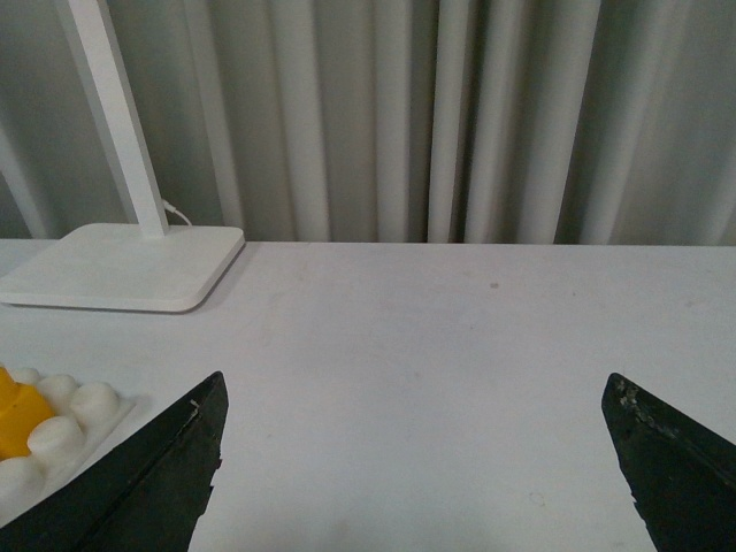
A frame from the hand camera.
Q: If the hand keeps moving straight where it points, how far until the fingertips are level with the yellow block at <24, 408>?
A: Around 11.5 cm forward.
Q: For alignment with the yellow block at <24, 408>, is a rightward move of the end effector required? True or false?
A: false
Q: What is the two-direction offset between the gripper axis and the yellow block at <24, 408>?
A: It's 20.9 cm left and 12.7 cm down in the gripper's frame.
